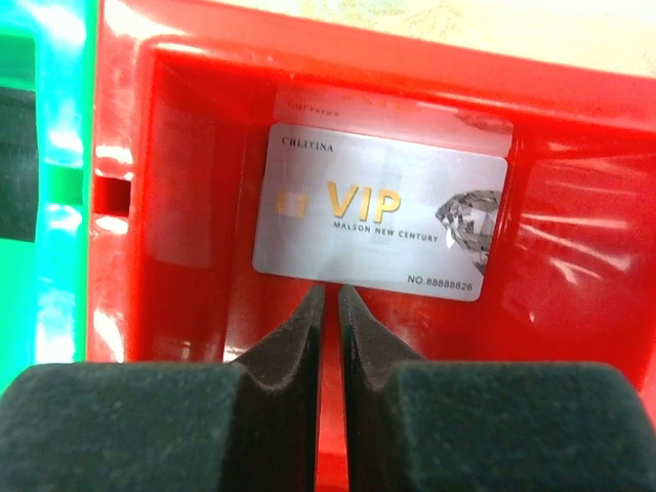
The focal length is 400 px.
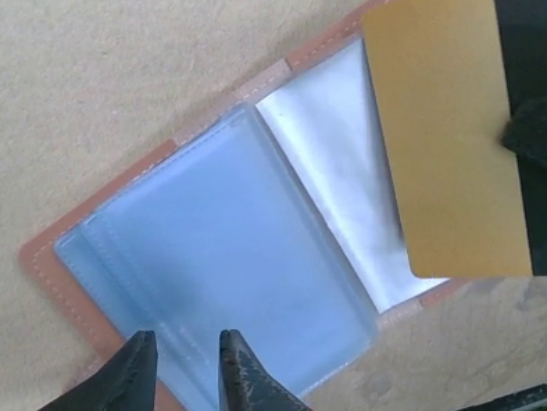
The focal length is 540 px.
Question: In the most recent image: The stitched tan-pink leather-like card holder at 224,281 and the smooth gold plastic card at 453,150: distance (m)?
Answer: 0.079 m

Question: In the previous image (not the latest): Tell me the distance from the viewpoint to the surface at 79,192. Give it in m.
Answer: 0.073 m

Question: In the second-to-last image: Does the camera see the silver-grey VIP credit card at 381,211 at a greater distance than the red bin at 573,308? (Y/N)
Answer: Y

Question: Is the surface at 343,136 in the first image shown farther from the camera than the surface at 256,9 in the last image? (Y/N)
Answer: N

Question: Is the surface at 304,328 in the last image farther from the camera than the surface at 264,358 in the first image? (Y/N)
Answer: Y

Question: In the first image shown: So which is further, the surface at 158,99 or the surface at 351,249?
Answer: The surface at 351,249

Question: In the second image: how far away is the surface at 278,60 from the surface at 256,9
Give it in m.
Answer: 0.017 m

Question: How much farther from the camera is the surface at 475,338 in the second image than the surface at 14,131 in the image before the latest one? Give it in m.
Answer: 0.088 m

